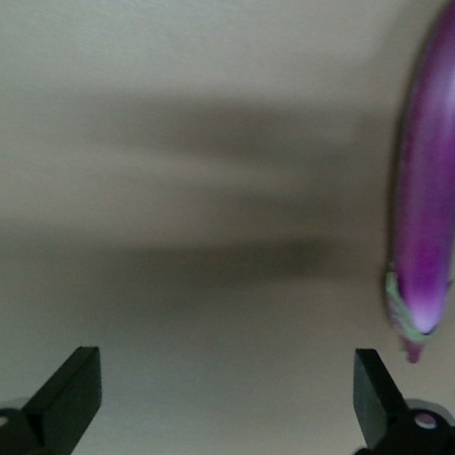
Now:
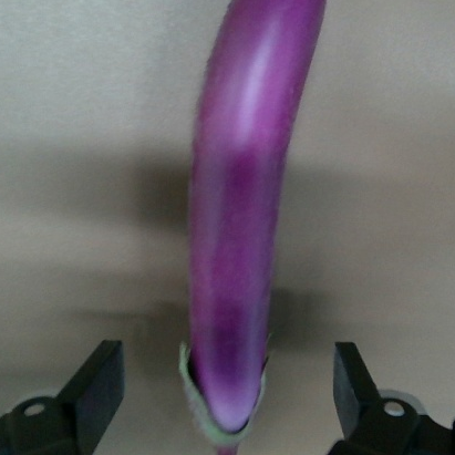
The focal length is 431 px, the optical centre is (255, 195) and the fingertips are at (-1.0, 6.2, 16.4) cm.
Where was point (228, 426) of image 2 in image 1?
[422, 330]
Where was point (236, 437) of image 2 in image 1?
[426, 337]
